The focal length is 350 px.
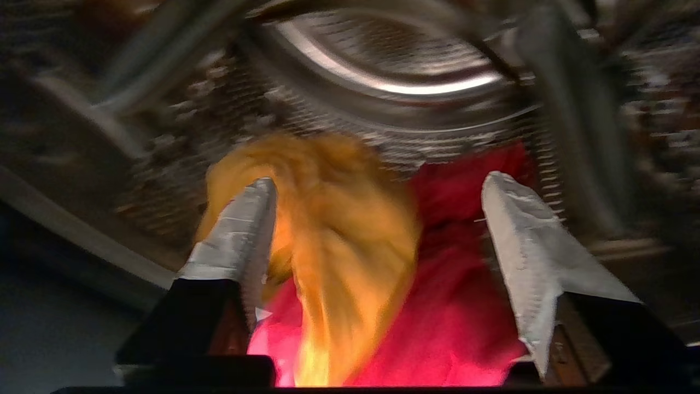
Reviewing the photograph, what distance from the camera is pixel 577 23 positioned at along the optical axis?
0.395 metres
